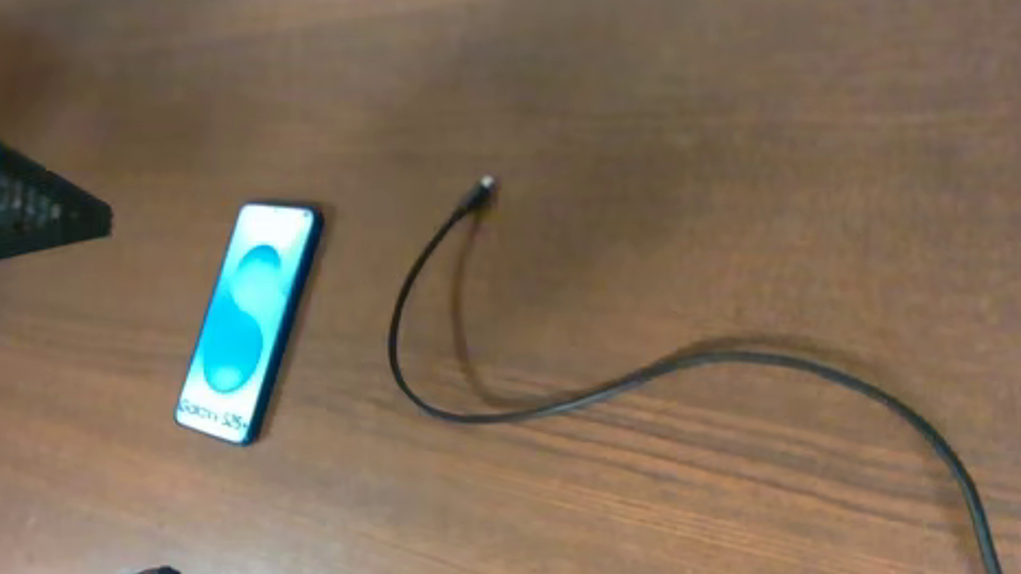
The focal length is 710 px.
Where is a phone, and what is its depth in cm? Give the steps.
Position in the image: (266, 266)
Endpoints: (212, 434), (287, 204)
Apparent size = sqrt((287 - 212)^2 + (434 - 204)^2) = 242 px
Physical size: about 15.9 cm
Depth = focal length * physical size / apparent size = 710 * 15.9 / 242 = 46.6 cm
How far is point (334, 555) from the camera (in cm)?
40.3
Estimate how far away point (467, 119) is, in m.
0.440
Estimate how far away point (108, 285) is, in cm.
55.6
